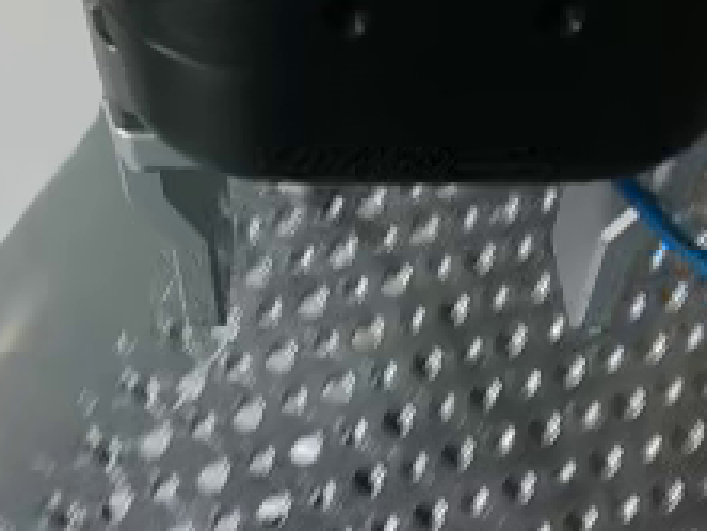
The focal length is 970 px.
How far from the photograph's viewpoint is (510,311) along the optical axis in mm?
311

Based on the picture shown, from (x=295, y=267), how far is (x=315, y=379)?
37 millimetres

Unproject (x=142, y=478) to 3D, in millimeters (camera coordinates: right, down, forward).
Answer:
(-60, 61, 277)

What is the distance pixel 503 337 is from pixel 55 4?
7.53 inches

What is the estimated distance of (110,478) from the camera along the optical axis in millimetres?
276

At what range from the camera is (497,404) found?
0.299 meters

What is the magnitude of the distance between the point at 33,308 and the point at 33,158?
0.055m

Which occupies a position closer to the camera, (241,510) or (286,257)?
(241,510)

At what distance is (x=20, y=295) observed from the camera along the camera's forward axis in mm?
293

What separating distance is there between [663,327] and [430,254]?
0.078 meters

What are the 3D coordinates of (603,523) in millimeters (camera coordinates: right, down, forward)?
(73, 76, 289)

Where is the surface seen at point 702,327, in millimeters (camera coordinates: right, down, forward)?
(112, 20, 318)

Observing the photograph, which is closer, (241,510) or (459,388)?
(241,510)

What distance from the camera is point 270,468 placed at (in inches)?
11.15

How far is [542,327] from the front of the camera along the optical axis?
0.311 m

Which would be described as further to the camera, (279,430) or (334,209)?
(334,209)

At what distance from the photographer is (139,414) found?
0.932 ft

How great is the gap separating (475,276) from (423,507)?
75 mm

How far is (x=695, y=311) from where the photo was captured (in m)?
0.319

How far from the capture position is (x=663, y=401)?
307 mm

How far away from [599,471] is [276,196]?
0.132 metres
